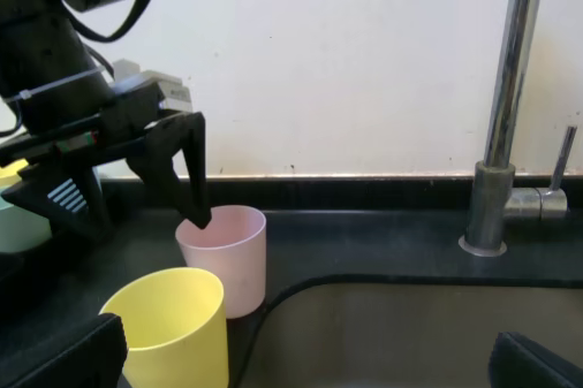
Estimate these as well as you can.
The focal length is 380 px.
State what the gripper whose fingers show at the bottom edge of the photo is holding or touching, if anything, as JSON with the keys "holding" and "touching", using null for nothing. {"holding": null, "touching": null}
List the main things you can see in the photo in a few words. Cups, a tap, a sink, a black counter, a white wall and a robot arm with a gripper
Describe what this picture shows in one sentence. A black robot arm reaches over a pink cup beside a yellow cup on a dark counter, with a sink and a metal tap to the right.
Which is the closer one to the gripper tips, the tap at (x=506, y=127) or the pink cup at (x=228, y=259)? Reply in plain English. I'd say the pink cup.
